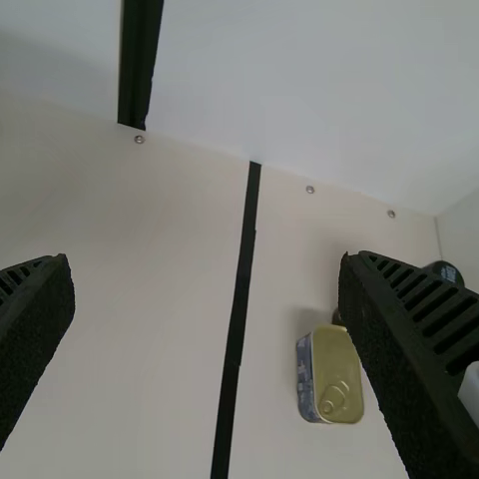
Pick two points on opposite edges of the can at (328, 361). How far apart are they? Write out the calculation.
Real size: about 9.8 cm
Endpoints: (327, 325), (331, 423)
Size in pixels = sqrt((331 - 327)^2 + (423 - 325)^2) = 98 px
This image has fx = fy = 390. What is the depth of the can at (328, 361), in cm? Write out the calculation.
Depth = focal length * real size / size in pixels = 390 * 9.8 / 98 = 39.0 cm
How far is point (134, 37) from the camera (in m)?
0.427
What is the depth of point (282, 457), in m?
0.402
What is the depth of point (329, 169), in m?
0.573
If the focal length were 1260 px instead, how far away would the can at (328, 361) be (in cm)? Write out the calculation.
Depth = focal length * real size / size in pixels = 1260 * 9.8 / 98 = 126.0 cm
